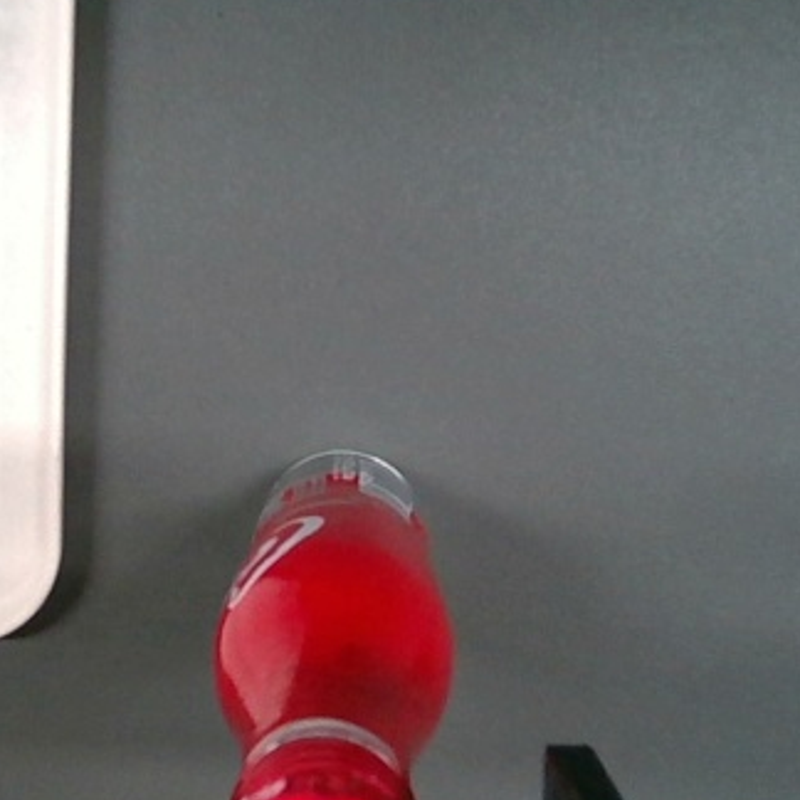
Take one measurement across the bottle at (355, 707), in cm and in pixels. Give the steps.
Actual span: about 4.2 cm
Endpoints: (223, 707), (443, 707)
Span in pixels = 443 - 223 = 220 px
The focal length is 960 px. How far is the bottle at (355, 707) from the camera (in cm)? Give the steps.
Depth = focal length * actual span / span in pixels = 960 * 4.2 / 220 = 18.3 cm
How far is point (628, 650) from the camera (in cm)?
31.5
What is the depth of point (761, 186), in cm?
28.9
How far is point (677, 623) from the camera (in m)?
0.313
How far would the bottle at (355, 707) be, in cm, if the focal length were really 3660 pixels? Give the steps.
Depth = focal length * actual span / span in pixels = 3660 * 4.2 / 220 = 69.9 cm
